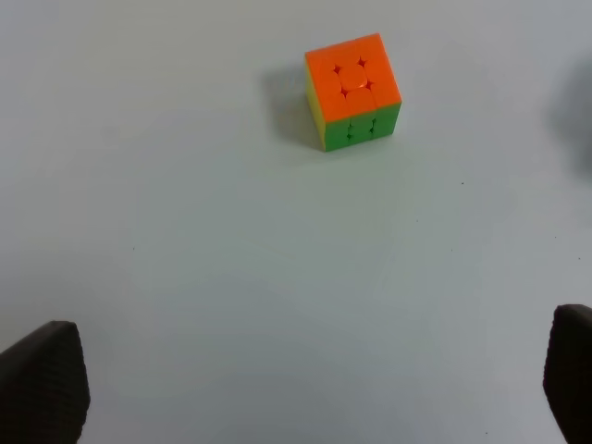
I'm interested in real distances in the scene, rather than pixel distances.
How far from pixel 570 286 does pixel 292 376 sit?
0.674 feet

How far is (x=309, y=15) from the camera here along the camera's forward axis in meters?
0.449

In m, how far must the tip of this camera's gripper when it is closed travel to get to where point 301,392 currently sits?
0.284

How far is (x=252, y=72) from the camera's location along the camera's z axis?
0.441 m

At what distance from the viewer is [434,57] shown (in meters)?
0.438

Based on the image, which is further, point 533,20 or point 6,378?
point 533,20

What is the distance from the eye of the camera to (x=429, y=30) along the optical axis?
0.443 m

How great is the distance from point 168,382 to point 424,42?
1.040ft

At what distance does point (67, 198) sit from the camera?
0.425m

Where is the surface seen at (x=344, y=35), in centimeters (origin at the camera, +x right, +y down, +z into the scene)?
(3.6, -14.7, 44.4)

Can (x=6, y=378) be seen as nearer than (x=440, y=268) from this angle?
Yes

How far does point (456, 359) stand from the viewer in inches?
15.42

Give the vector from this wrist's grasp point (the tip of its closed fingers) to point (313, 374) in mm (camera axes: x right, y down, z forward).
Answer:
(6, 77, 272)

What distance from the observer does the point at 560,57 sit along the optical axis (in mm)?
435

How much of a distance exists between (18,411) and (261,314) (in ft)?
1.013

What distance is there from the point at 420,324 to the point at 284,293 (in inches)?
3.86

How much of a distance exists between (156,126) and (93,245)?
101 mm

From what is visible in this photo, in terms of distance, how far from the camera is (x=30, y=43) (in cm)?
45.2

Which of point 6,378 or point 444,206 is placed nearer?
point 6,378

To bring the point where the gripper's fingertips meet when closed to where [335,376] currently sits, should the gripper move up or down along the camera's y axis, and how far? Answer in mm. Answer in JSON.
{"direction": "down", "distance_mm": 79}

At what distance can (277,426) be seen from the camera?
38.5 cm

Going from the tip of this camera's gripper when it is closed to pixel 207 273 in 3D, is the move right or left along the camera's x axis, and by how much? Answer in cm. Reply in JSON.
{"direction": "left", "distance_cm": 7.0}

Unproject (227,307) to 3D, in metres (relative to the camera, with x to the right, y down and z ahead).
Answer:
(-0.051, 0.061, 0.404)

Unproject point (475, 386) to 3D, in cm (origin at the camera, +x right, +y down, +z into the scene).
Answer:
(12.0, 11.1, 38.7)

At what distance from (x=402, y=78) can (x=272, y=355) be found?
23.1cm
